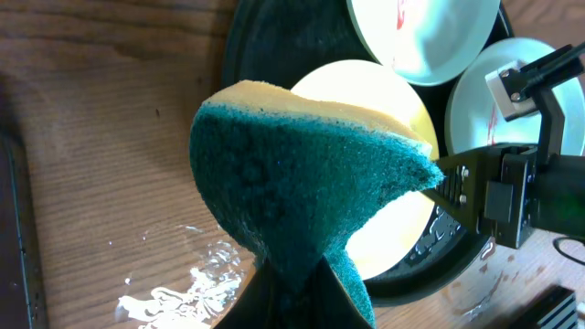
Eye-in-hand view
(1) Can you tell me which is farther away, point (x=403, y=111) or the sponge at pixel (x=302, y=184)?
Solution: Point (x=403, y=111)
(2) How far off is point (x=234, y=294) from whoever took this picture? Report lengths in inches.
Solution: Roughly 9.3 in
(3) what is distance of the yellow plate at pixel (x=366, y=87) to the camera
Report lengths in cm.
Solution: Roughly 26.5 cm
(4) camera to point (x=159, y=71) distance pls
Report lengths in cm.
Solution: Roughly 20.6 cm
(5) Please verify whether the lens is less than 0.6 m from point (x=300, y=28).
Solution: Yes
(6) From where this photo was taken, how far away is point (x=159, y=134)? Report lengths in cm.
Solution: Roughly 20.8 cm
